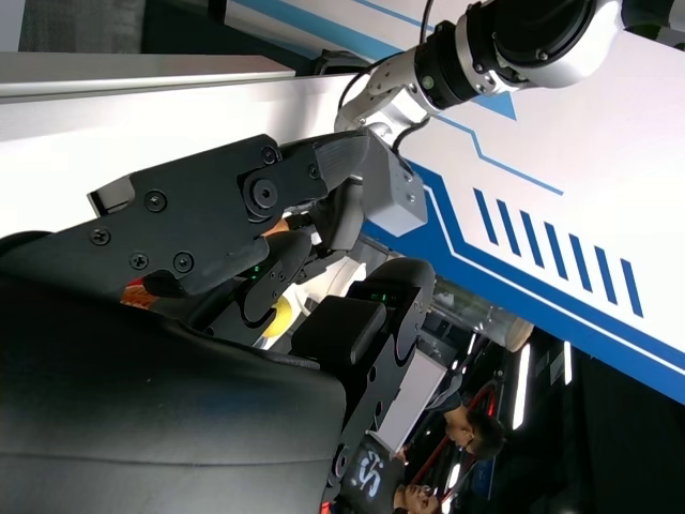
Of point (x=395, y=106) and point (x=592, y=343), the one in front from the camera's view is point (x=395, y=106).
Relative to the camera, point (x=652, y=402) sits at a depth of 2761 mm.
The estimated depth of point (x=462, y=272) from the camera is 1243 mm.
The depth of point (x=556, y=466) is 3168 mm.
Point (x=462, y=272) and point (x=648, y=165) are 520 mm apart.
Point (x=648, y=165) lies at roughly 902 mm from the camera.
The vector from point (x=395, y=106) to point (x=592, y=343) has a length of 1004 mm.
The distance of point (x=597, y=222) from point (x=652, y=402) is about 2485 mm.
